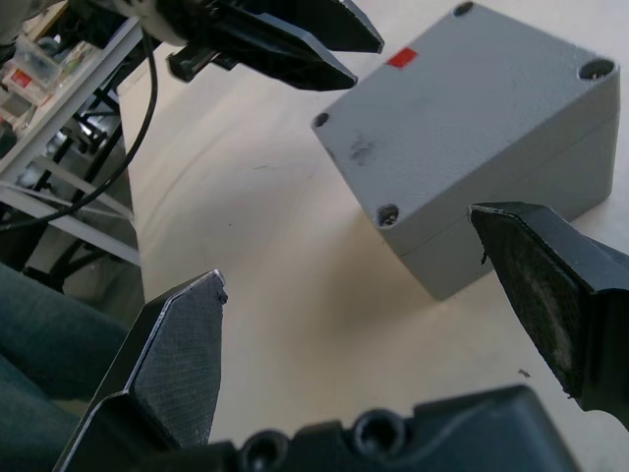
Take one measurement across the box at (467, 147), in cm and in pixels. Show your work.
Real span ≈ 8.5 cm
Opposite edges: (370, 216), (598, 55)
Span in pixels = sqrt((598 - 370)^2 + (216 - 55)^2) = 279 px
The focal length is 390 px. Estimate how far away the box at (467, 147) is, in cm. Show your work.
Distance from the camera = focal length * real span / span in pixels = 390 * 8.5 / 279 = 11.9 cm
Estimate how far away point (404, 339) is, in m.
0.162
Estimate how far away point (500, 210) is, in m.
0.087
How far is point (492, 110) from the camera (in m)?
0.127
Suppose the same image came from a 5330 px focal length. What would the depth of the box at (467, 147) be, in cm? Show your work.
Distance from the camera = focal length * real span / span in pixels = 5330 * 8.5 / 279 = 162.4 cm
